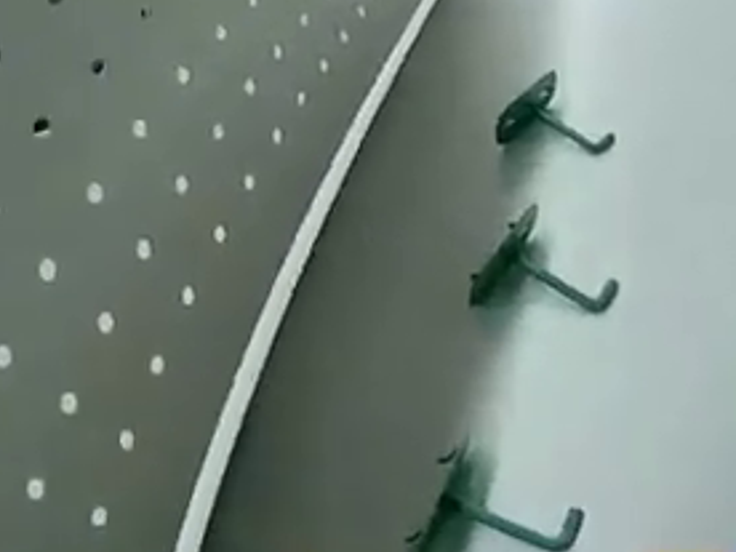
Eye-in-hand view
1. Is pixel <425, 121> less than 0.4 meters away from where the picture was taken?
Yep.
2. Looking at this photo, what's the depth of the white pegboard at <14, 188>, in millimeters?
Approx. 122 millimeters.
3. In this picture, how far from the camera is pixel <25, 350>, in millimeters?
Approx. 127 millimeters.
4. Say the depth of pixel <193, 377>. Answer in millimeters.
Approx. 188 millimeters.
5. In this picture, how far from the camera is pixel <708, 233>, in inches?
Approx. 7.3 inches.
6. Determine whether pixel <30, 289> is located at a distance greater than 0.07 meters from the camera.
Yep.
